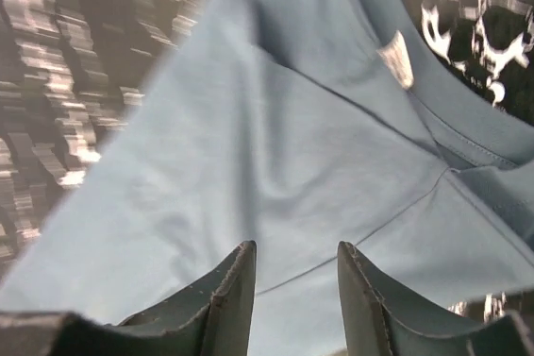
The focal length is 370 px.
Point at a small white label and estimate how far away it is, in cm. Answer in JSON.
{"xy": [395, 57], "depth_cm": 21.1}
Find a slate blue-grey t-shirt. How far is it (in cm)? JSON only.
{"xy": [275, 134], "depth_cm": 25.3}
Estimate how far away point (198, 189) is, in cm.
29.2
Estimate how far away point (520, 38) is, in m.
0.186
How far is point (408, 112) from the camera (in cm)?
21.7
